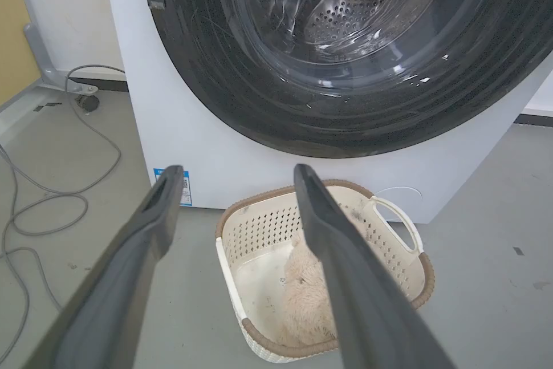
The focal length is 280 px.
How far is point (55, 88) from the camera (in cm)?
97.6
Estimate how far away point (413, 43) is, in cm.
39.8
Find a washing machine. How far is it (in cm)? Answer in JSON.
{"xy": [357, 67], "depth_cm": 43.1}
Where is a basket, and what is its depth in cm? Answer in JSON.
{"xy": [258, 225], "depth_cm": 53.4}
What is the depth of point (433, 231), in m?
0.653
